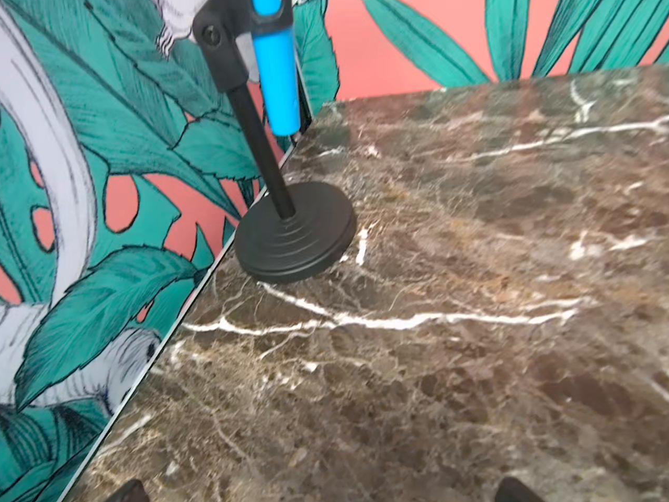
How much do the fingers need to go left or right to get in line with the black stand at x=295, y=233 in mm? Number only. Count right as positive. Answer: -20
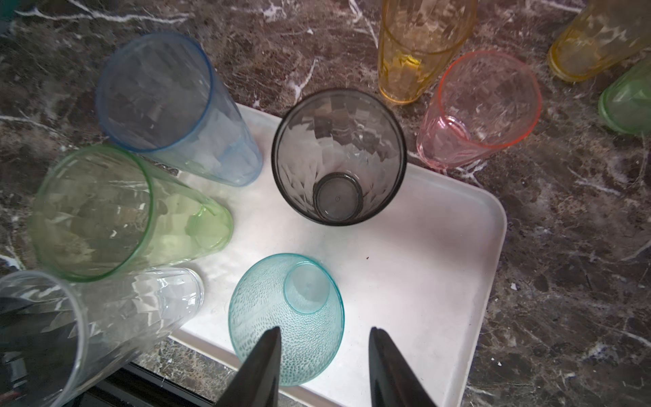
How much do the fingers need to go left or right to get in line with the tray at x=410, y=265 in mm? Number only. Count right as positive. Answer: 99
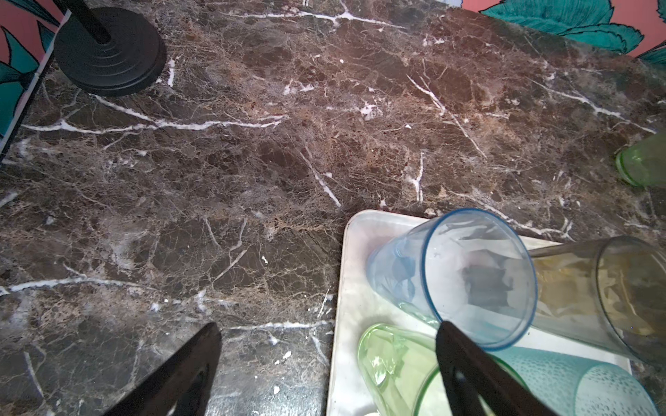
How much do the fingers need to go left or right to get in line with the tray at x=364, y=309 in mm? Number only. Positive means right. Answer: 43
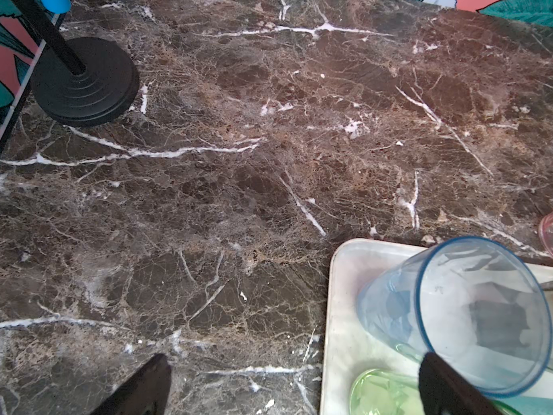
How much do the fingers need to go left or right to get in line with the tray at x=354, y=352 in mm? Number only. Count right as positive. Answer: 62
